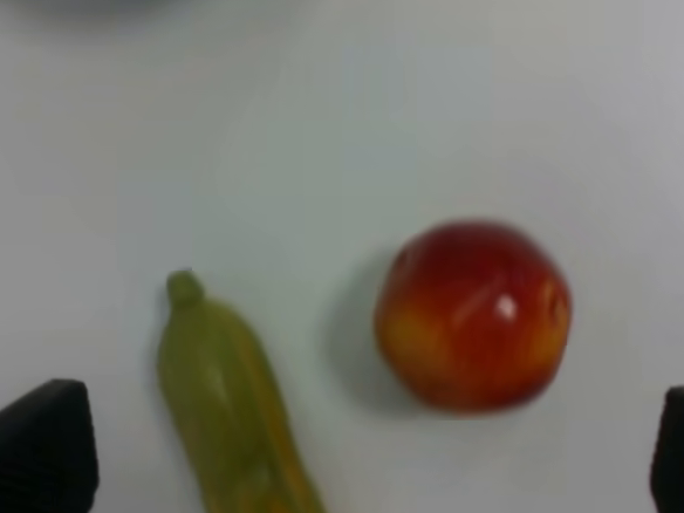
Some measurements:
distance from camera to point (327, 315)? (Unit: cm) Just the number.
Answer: 34.1
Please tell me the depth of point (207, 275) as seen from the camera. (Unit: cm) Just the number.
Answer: 34.0
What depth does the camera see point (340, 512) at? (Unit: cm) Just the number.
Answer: 34.3
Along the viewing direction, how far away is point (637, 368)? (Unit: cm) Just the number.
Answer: 32.2
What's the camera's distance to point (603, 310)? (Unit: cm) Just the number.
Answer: 32.4
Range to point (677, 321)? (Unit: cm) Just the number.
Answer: 31.8
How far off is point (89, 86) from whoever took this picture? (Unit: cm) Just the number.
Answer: 34.1
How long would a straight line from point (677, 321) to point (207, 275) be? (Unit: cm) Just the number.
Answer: 21.6
